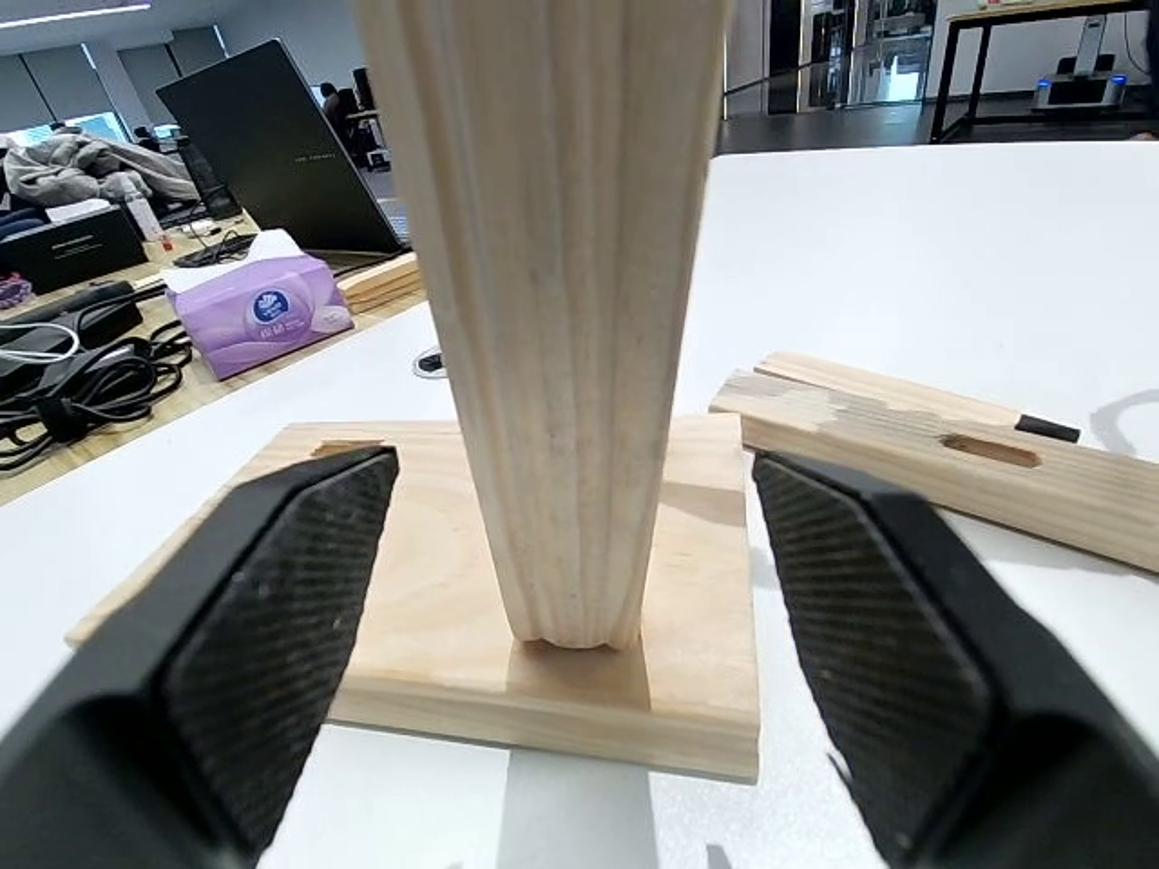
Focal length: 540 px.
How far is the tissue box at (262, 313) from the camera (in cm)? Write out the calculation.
Real size ≈ 9.0 cm
Endpoints: (242, 263), (279, 356)
Apparent size = √((279 − 242)² + (356 − 263)²) = 100 px
Distance from the camera = focal length × real size / apparent size = 540 × 9.0 / 100 = 48.6 cm
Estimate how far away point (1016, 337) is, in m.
0.317
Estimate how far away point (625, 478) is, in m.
0.104
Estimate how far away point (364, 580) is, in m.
0.088
